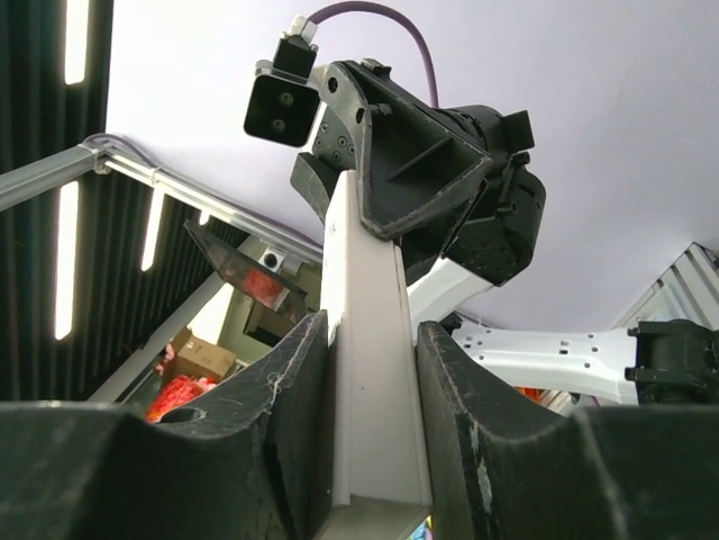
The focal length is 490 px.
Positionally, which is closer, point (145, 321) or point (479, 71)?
point (479, 71)

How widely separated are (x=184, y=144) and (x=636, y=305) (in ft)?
2.586

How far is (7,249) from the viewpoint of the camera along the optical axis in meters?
2.673

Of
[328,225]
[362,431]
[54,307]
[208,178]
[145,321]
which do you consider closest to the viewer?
[362,431]

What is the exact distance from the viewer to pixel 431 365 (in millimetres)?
116

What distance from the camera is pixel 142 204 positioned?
11.876 feet

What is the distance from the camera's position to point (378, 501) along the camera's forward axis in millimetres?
106

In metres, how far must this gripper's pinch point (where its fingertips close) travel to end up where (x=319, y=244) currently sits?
0.714

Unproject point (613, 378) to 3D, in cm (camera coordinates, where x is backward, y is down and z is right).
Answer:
(-44.5, 10.2, 24.1)

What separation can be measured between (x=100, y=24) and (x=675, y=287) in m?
2.740

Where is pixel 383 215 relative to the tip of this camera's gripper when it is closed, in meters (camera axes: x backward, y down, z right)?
(-0.038, -0.038, 0.005)

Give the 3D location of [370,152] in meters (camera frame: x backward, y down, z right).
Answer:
(-0.215, -0.052, 0.005)

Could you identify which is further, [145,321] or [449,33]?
[145,321]

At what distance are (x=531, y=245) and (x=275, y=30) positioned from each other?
1.708 feet

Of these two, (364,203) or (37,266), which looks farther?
(37,266)

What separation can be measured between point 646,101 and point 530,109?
0.144 metres

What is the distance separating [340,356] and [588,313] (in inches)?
30.06

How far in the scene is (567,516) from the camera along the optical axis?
0.044 m

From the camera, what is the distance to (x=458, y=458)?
0.080 m

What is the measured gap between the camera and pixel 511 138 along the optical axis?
1.118ft

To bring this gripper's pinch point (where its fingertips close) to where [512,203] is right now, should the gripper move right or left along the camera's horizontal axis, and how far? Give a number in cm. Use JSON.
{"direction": "right", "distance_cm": 10.9}

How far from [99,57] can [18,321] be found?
1.630m

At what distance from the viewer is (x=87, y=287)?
3437 millimetres

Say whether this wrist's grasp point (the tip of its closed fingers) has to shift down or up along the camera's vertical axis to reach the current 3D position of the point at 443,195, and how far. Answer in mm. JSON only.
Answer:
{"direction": "up", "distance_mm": 49}

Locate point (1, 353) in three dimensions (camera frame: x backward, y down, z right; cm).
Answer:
(-296.5, 49.8, -212.4)

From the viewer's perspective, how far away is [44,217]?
286.4 cm

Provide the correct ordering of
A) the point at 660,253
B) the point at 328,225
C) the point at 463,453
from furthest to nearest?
the point at 660,253
the point at 328,225
the point at 463,453
